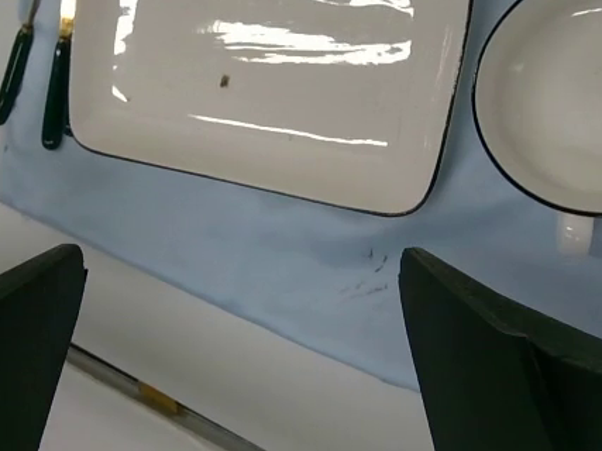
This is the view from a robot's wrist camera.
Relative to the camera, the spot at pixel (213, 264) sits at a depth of 37 cm.
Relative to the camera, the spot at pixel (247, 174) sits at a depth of 33 cm.
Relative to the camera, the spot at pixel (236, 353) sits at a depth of 38 cm.
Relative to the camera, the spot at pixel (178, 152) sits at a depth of 35 cm.
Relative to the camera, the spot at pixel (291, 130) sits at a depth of 33 cm.
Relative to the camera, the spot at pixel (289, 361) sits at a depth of 37 cm.
